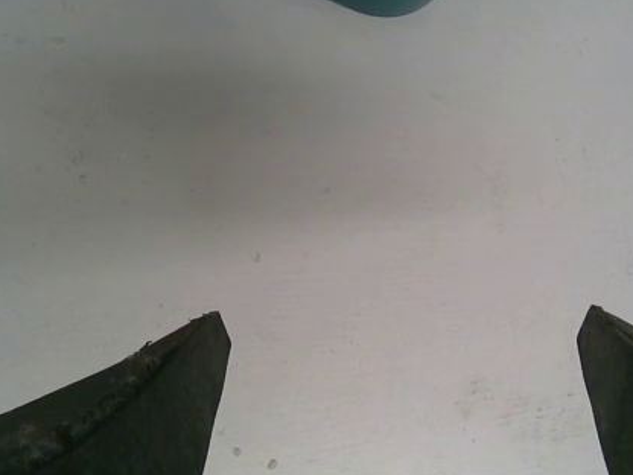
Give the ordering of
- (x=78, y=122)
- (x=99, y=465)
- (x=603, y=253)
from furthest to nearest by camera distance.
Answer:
1. (x=603, y=253)
2. (x=78, y=122)
3. (x=99, y=465)

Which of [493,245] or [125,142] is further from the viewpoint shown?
[493,245]

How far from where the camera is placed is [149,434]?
0.098 metres

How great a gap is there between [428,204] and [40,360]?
184mm

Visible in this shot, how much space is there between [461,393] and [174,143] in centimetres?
17.9

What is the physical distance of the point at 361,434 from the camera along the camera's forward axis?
27.4cm

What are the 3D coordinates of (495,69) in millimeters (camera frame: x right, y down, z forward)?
(94, -89, 308)

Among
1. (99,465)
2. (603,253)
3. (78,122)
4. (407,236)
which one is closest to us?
(99,465)

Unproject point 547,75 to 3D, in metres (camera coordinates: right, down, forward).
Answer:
(0.126, -0.088, 0.315)

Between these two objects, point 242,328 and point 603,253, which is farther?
point 603,253

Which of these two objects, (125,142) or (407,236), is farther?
(407,236)

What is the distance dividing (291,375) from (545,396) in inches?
5.26

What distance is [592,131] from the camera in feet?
1.047

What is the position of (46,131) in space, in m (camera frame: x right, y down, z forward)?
(-0.111, -0.044, 0.254)

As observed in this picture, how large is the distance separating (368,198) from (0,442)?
0.742 ft

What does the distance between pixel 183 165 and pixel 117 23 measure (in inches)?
2.65

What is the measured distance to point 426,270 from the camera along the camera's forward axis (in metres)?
0.288

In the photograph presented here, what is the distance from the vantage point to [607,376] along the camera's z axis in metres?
0.118

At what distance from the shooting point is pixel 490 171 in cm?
30.1

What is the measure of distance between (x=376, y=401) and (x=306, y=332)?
4.7 cm

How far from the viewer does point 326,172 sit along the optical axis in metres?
0.281

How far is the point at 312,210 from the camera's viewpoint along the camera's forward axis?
10.93 inches

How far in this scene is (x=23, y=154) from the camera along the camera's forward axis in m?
0.251
